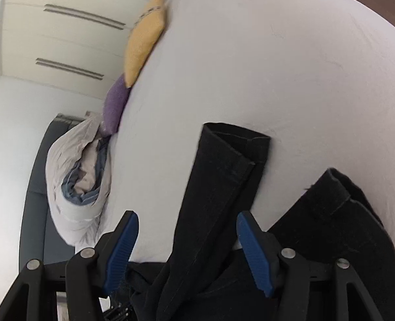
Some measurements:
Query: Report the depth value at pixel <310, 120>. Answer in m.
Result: 0.144 m
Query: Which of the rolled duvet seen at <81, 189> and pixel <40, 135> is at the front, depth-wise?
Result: the rolled duvet seen at <81, 189>
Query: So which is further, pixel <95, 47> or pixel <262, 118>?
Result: pixel <95, 47>
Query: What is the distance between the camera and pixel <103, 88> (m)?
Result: 2.223 m
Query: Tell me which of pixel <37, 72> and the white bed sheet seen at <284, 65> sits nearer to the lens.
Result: the white bed sheet seen at <284, 65>
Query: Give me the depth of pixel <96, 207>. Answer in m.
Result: 0.799 m
